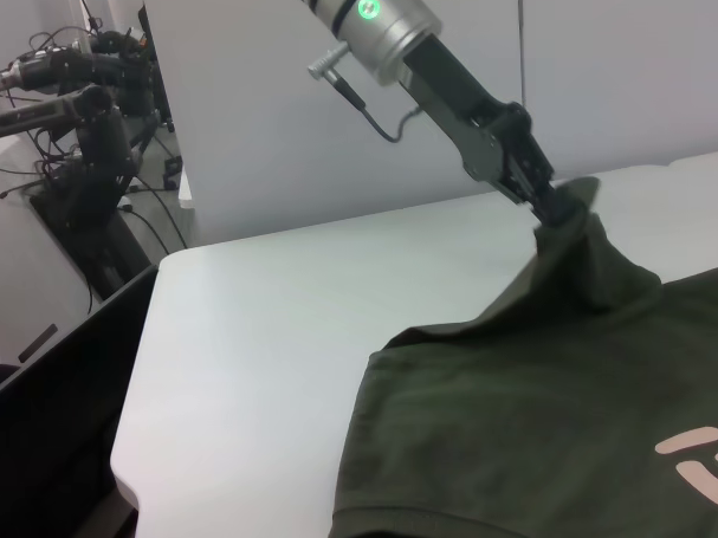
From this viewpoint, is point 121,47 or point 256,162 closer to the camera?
point 256,162

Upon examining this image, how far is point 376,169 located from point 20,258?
1.107 metres

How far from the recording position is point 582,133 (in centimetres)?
86.0

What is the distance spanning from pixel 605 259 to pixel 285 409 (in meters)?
0.259

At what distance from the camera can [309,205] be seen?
33.19 inches

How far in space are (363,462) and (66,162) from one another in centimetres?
129.2

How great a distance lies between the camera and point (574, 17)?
80.8cm

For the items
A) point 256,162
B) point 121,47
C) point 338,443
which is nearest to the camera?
point 338,443

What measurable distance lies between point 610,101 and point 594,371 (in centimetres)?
49.4

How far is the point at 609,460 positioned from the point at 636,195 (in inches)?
17.69

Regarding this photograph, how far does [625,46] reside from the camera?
0.829m

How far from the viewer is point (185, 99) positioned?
78.2 centimetres

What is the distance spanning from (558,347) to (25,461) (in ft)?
1.404

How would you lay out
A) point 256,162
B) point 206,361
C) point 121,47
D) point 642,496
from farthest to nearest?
1. point 121,47
2. point 256,162
3. point 206,361
4. point 642,496

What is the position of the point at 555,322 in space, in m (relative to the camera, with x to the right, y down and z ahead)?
(0.144, 0.039, 0.524)

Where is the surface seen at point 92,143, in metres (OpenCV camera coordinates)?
(-0.526, -0.248, 1.440)

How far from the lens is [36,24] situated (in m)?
3.039

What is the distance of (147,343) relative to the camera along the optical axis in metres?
0.606

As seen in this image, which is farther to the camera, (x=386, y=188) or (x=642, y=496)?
(x=386, y=188)

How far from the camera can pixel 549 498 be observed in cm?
36.5

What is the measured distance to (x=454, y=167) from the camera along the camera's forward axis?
2.795 ft

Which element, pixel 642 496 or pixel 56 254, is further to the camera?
pixel 56 254

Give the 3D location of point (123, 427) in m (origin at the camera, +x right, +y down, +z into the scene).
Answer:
(-0.160, 0.108, 0.493)
